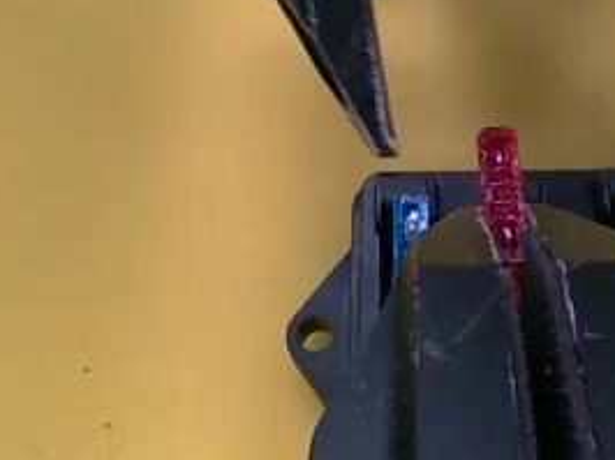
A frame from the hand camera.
- sensor-to-spot at (183, 273) distance: 156 mm
- depth to the spot at (546, 135): 157 mm
- the spot at (415, 283) ↔ the spot at (525, 317) distance: 11 mm
- less depth (the spot at (415, 283) vs the spot at (310, 40)): the spot at (415, 283)
- depth at the spot at (327, 292): 139 mm
